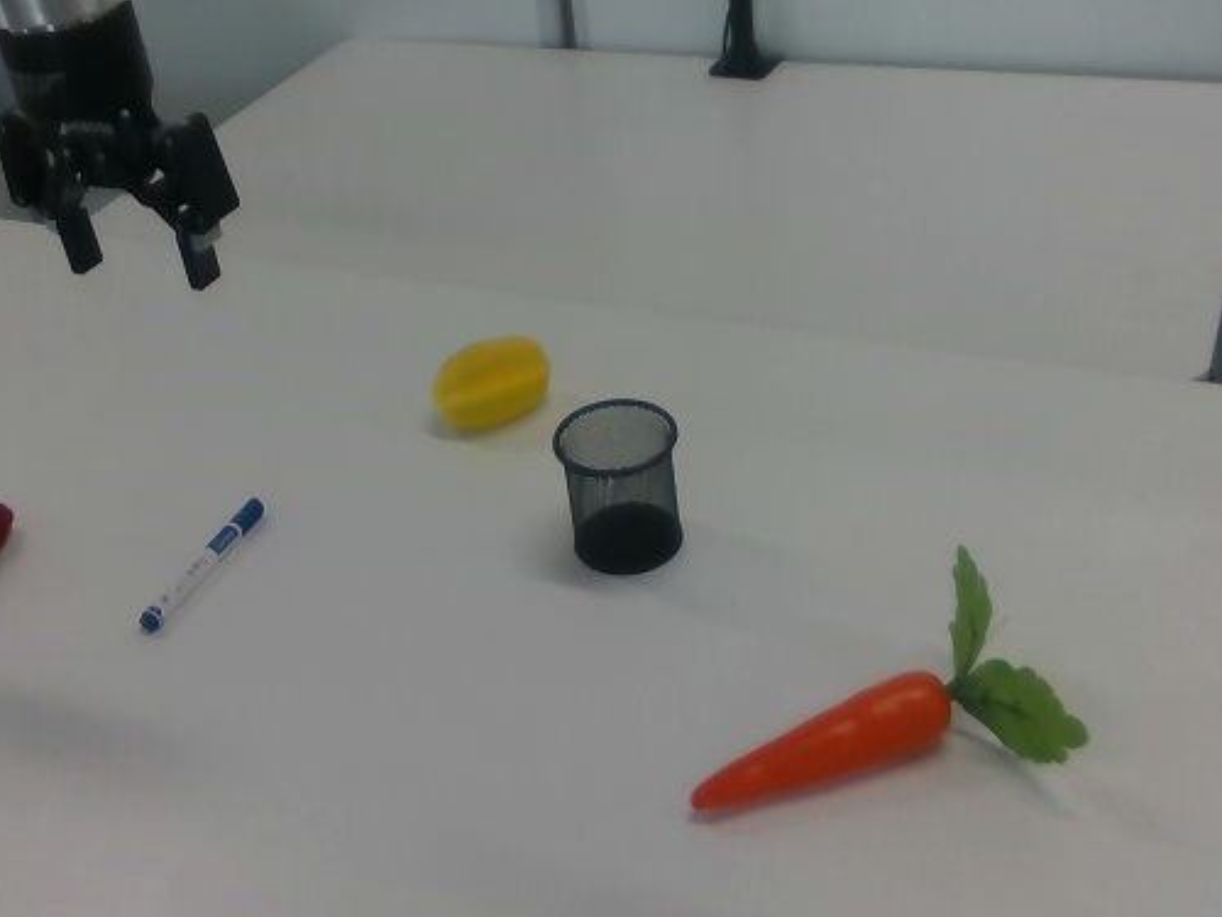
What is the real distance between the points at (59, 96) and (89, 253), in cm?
13.8
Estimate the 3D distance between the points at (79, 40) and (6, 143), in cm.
11.8
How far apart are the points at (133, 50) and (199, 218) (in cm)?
9.8
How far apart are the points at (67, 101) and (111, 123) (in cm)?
3.1
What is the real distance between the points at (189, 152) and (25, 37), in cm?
11.0
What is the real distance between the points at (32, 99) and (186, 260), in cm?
12.3
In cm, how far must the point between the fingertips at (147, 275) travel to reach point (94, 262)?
4.4
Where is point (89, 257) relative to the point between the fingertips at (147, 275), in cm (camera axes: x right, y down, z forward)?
-4.0, -1.2, 1.6
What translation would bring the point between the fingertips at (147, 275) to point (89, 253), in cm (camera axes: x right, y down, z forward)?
-4.0, -1.5, 1.5
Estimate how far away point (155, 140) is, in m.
0.83
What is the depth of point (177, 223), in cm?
84.8
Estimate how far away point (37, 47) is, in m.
0.79
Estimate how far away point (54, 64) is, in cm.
79.4
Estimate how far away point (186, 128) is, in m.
0.82
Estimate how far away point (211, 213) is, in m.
0.84
